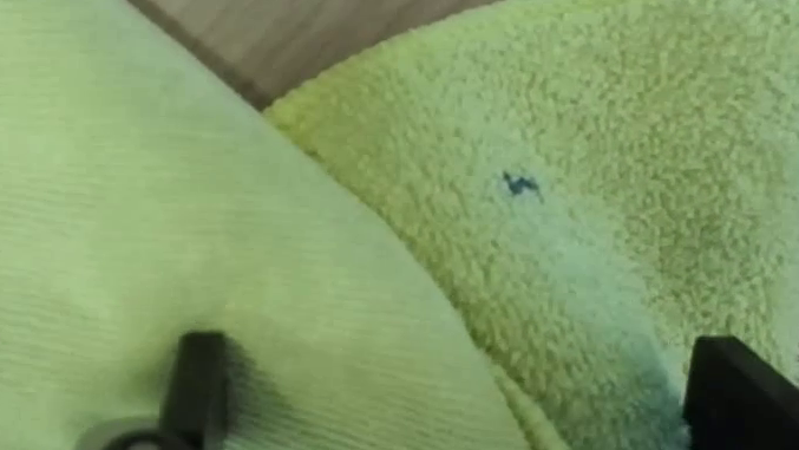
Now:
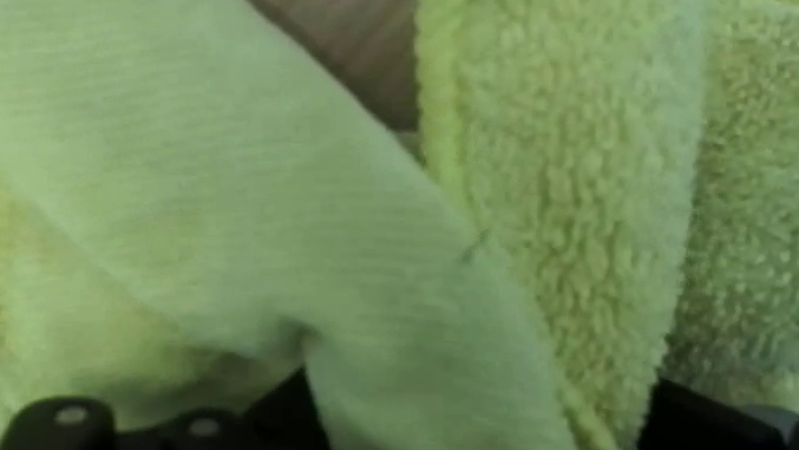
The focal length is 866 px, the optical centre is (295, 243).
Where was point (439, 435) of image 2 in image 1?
out of view
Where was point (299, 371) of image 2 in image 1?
moved
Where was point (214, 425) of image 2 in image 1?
on the gripper
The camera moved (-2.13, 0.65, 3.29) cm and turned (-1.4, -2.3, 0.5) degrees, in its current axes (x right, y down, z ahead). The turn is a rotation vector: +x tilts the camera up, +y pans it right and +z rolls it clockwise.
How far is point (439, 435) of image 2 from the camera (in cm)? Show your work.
Same point in image 1: out of view, so can't triangulate
Estimated depth ≈ 12.1 cm
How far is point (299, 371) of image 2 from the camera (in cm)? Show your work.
Same point in image 1: it moved, so can't triangulate
Estimated depth ≈ 14.2 cm
